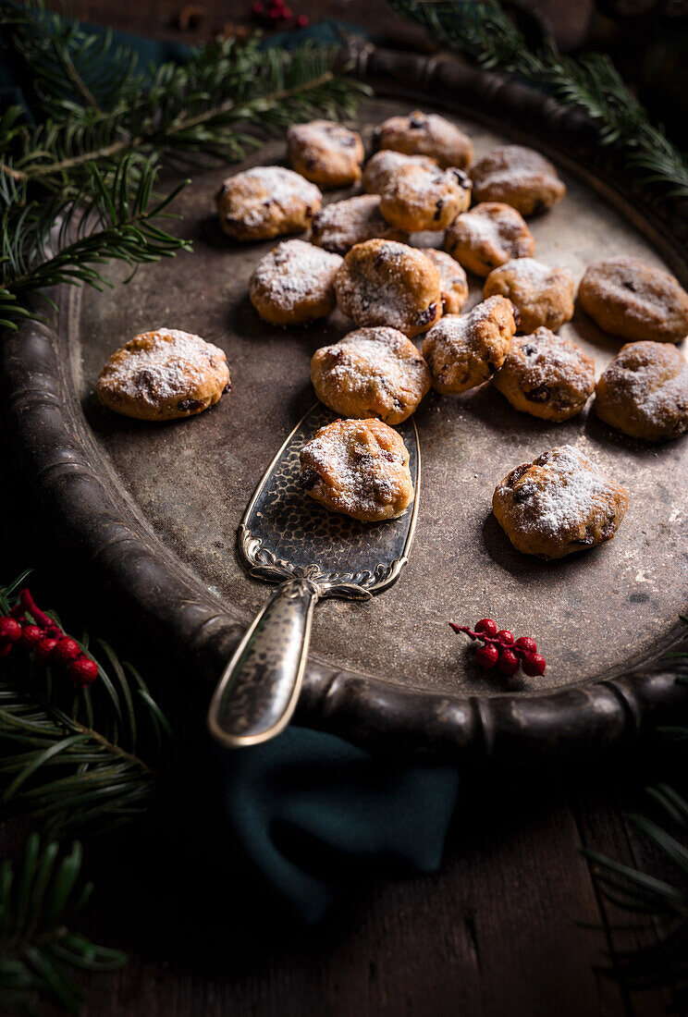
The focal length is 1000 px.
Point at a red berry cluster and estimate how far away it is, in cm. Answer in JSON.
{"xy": [504, 649], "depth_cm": 39.6}
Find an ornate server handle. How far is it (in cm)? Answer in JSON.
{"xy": [264, 668], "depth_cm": 34.8}
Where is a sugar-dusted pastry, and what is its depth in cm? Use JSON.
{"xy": [163, 375], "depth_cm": 46.6}
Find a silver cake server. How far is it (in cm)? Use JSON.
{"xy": [302, 580], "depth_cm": 40.9}
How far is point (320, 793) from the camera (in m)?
0.37
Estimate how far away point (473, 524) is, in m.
0.45
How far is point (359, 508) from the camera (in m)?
0.43
